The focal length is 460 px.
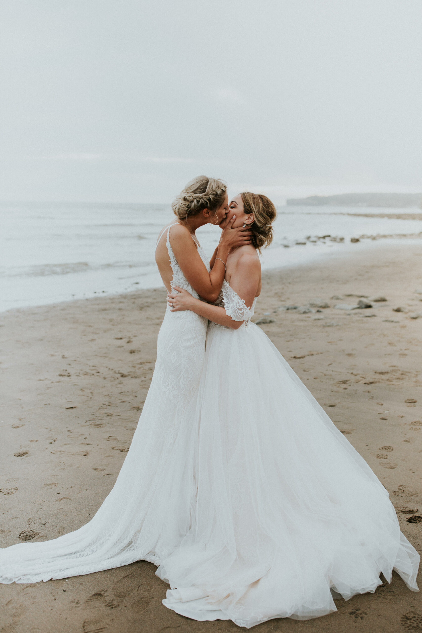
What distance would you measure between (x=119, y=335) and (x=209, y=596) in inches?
249

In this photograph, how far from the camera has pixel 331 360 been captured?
6.54 m

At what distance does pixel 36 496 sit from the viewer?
343 cm

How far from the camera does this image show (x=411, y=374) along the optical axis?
5820 millimetres

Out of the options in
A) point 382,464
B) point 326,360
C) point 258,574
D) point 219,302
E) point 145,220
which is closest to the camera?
point 258,574

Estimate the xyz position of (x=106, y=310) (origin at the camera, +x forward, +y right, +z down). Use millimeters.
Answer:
(10242, -2327, -130)

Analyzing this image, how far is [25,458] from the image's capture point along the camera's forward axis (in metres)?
4.01

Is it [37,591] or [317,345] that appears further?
[317,345]

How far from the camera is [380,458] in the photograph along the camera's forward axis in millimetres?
3844

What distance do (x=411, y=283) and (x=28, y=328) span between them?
968cm

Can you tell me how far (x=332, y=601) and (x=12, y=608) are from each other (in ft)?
5.23

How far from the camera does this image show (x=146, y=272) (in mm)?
16172

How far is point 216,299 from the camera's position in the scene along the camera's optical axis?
2742 mm

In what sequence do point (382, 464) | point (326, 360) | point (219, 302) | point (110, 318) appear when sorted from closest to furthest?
point (219, 302) < point (382, 464) < point (326, 360) < point (110, 318)

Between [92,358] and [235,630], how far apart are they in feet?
17.5

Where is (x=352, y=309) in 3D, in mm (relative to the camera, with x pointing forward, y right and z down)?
(9625, 2969, -153)

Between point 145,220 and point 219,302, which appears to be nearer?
point 219,302

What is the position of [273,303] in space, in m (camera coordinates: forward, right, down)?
(10.65, 1.46, -0.31)

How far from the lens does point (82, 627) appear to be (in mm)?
2189

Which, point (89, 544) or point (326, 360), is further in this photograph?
point (326, 360)

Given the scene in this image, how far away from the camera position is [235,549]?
96.3 inches

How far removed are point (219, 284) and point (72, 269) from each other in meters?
14.8

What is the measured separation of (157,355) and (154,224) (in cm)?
3533
